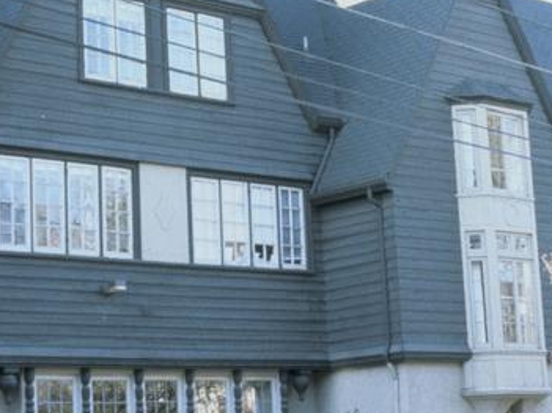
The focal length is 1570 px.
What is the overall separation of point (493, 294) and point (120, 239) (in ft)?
23.4

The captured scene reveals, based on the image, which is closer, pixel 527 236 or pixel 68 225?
pixel 68 225

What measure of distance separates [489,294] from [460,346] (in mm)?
1243

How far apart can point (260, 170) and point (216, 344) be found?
10.7 feet

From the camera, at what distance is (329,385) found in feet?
94.0

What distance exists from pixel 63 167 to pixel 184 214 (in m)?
2.46

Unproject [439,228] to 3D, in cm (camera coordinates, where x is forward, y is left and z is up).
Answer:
(2829, -296, -40)

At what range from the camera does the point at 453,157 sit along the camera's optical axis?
28.8 m

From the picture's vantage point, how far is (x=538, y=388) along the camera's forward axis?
2868 cm

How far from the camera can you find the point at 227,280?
88.7 feet

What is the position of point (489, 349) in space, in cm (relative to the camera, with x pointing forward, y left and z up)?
(2828, -386, -259)

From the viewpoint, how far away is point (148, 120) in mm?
26383

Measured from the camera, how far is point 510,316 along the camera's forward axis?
2890 centimetres

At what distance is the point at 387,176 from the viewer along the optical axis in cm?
2742

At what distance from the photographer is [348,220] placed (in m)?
28.3

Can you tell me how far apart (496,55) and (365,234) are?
4.90 metres

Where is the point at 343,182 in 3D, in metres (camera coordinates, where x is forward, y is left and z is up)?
(28.08, -1.21, 0.42)

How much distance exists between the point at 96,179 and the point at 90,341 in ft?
8.66

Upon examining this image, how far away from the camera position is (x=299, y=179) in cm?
2849
